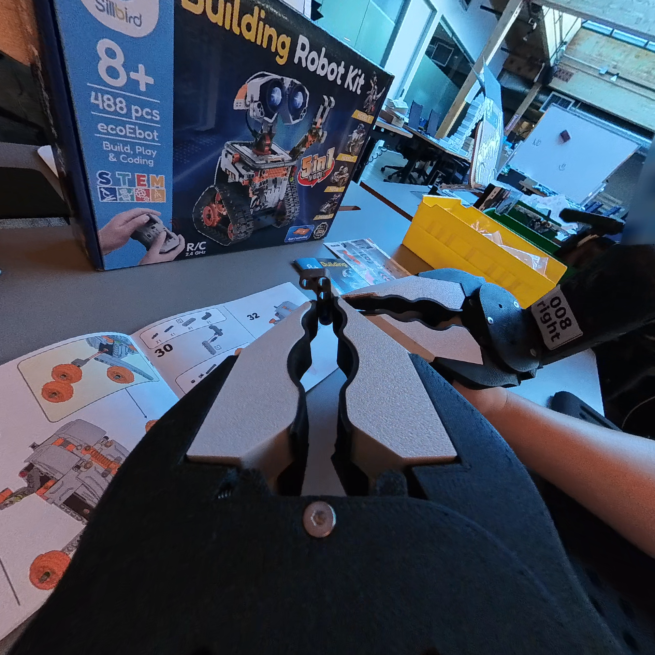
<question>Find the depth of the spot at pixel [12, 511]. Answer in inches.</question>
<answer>5.1 in</answer>
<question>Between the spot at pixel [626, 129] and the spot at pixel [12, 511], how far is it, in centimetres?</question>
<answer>768.5 cm</answer>
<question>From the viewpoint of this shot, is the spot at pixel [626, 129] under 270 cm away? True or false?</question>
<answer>false</answer>
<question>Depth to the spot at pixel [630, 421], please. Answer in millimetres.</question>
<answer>961 mm</answer>
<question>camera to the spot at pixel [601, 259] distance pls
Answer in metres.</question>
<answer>0.165 m</answer>
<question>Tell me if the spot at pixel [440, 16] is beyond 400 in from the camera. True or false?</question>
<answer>false</answer>
